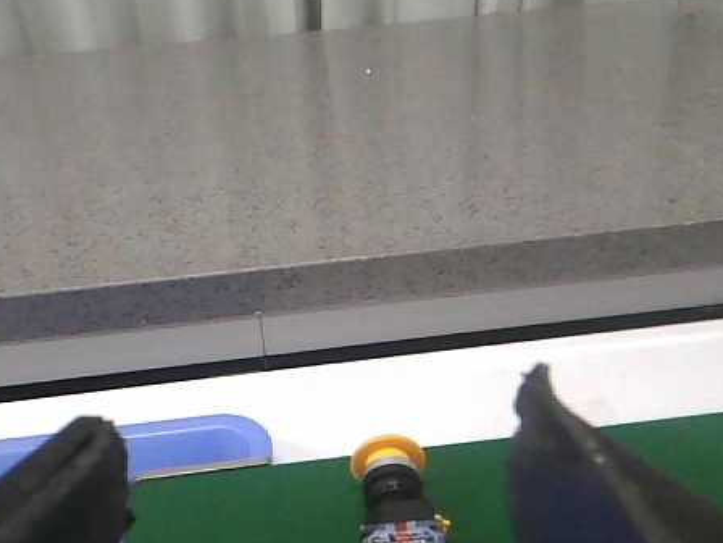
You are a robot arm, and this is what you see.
In terms of distance from the camera, does point [402, 4] exceed point [696, 529]?
=> Yep
Which one is farther, camera-wise: point [307, 47] or point [307, 168]?
=> point [307, 47]
If I'm looking through this camera, how far away is point [601, 257]? Use mm. Leave out the unit.
=> 606
How far does point [44, 157] lie from the point of view of this shot? Use mm. Leave out the unit.
=> 784
